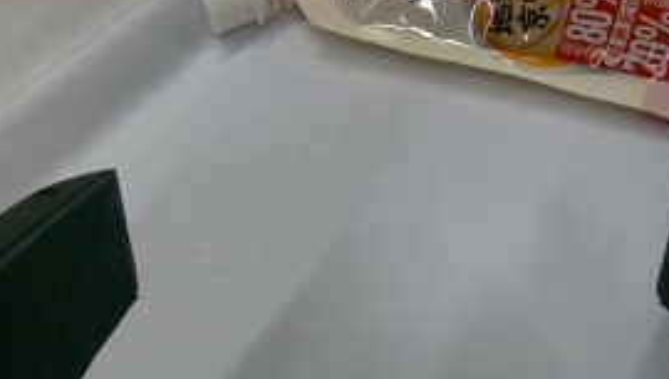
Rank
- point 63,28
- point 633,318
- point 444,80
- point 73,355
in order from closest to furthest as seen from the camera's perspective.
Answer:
point 73,355 → point 633,318 → point 444,80 → point 63,28

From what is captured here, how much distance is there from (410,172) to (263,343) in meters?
0.058

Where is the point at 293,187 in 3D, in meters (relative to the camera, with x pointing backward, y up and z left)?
(-0.149, 0.001, 0.011)

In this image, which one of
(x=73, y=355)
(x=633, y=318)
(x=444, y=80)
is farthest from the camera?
(x=444, y=80)

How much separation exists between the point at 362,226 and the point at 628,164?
7.0 cm

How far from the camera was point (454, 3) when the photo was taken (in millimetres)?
154

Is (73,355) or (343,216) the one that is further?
(343,216)

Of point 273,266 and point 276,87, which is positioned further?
point 276,87

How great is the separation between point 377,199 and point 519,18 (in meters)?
0.064

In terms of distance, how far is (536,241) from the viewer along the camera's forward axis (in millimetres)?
129

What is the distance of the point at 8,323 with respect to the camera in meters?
0.065

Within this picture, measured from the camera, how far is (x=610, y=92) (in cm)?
13.8

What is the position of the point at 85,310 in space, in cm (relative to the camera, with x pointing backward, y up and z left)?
(-7.9, -1.8, 3.6)

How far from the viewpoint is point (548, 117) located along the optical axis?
0.146m

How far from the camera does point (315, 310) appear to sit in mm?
130

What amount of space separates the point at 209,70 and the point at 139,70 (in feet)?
0.080

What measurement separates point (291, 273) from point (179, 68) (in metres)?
0.085

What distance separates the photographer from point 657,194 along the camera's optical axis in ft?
0.424

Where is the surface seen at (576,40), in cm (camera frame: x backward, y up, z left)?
(-14.2, 4.0, -6.5)

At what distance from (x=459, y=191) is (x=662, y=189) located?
50mm

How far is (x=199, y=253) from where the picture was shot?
143 mm

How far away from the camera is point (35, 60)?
0.185 meters
